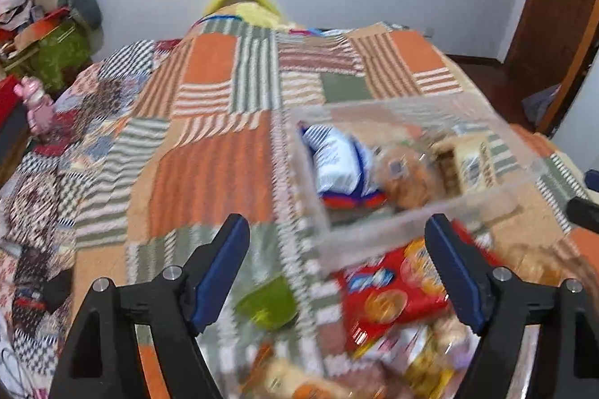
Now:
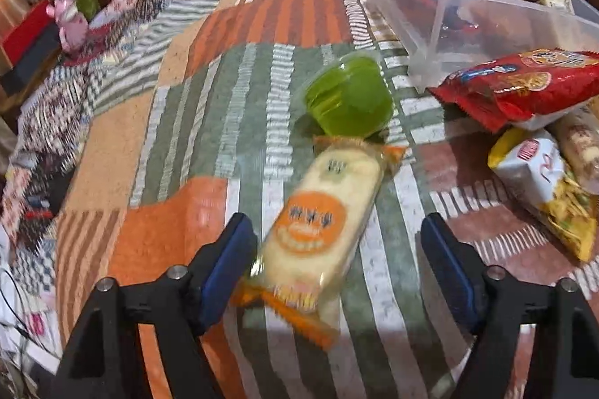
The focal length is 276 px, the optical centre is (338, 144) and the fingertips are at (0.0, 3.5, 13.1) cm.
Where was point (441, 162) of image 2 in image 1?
[335, 336]
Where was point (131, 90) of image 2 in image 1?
[106, 238]
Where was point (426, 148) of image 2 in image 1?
[325, 326]
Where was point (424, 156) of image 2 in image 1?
[323, 333]
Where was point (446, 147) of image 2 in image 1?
[339, 325]
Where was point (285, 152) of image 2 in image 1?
[231, 327]
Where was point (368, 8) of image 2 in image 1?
[293, 169]
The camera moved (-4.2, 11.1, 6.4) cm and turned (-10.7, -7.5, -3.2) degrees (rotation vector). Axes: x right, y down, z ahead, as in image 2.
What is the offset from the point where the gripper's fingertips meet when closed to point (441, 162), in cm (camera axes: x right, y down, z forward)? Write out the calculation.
In image 1: (335, 336)
Lens distortion: too large to triangulate
Depth by eye ≈ 14.6 cm
Right of the camera ≈ 5.8 cm
Down from the camera ≈ 1.0 cm
From the fingertips = (right, down, depth) - fingertips = (5.8, 1.0, 14.6) - (0.0, 3.5, 13.1) = (5.8, -2.5, 1.5) cm
Between the fingers? no
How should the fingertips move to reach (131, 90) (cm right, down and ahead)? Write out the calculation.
In image 1: (106, 238)
Lens distortion: too large to triangulate
Depth by eye ≈ 22.9 cm
Right of the camera ≈ -22.0 cm
Down from the camera ≈ -5.8 cm
From the fingertips = (right, down, depth) - fingertips = (-22.0, -5.8, 22.9) - (0.0, 3.5, 13.1) = (-22.0, -9.3, 9.8) cm
Between the fingers? no
